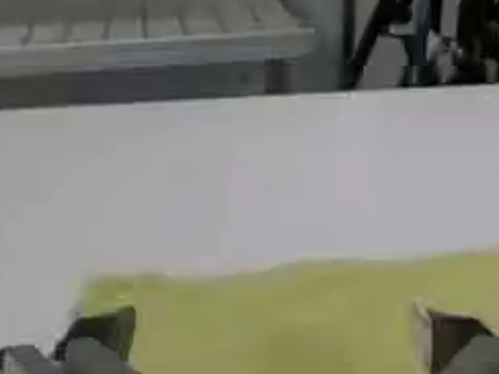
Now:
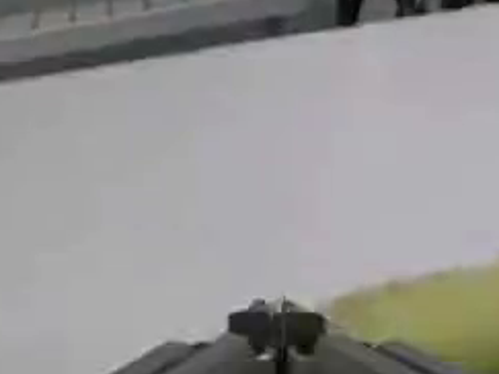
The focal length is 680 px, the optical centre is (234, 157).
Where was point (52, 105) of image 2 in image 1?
[2, 147]
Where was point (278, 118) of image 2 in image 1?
[243, 197]
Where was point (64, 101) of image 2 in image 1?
[17, 144]
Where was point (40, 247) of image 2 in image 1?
out of view
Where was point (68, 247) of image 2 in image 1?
out of view
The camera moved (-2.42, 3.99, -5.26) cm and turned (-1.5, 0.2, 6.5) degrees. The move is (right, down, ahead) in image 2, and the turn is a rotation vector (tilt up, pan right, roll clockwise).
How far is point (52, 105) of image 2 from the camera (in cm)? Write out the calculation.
In image 1: (2, 147)
Lens distortion: small
With the camera's turn undone = (2, 147) rotated by (1.5, -0.2, -6.5) degrees = (-1, 156)
Disparity in x = -1 - 52 = -53 px
Pixels from centre = -1 - 234 = -235 px
Depth = (focal length * move right - pixels from centre * move ahead) / disparity = (680 * (-2.42) - (-235) * (-5.26)) / (-53) = (-1645.6 - 1236.1) / (-53) = -2881.7 / (-53) = 54.4 cm
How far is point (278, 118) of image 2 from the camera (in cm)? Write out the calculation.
In image 1: (243, 197)
Lens distortion: small
With the camera's turn undone = (243, 197) rotated by (1.5, -0.2, -6.5) degrees = (244, 178)
Disparity in y = 178 - 118 = 60 px
Pixels from centre = 178 - 157 = 21 px
Depth = (focal length * move down - pixels from centre * move ahead) / disparity = (680 * 3.99 - 21 * (-5.26)) / 60 = (2713.2 - (-110.46)) / 60 = 2823.66 / 60 = 47.1 cm
